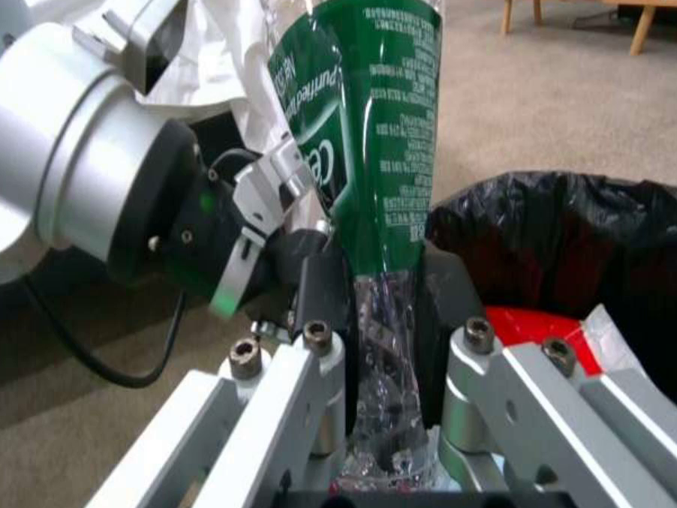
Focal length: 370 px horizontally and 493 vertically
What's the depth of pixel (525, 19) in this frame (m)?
2.046 m.
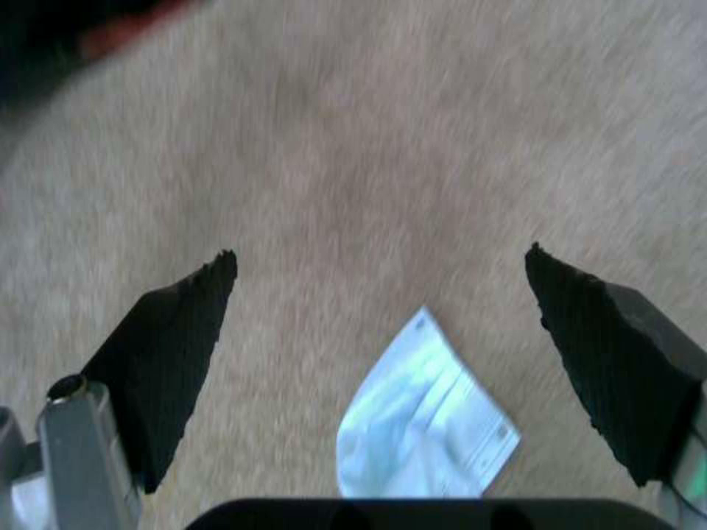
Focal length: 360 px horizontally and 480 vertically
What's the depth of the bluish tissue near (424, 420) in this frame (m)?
0.233 m.
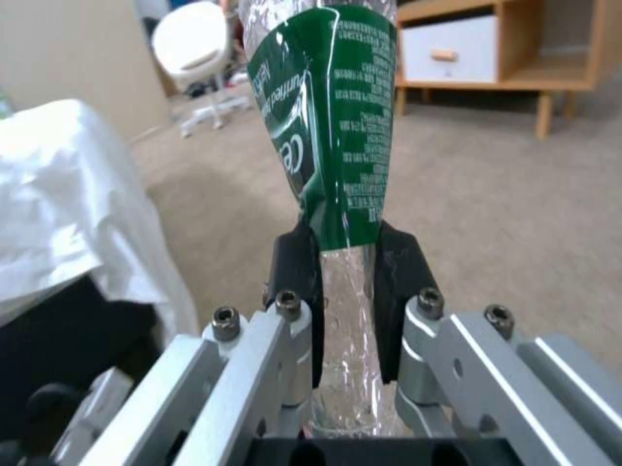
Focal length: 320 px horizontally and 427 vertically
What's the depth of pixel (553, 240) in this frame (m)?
0.802 m.
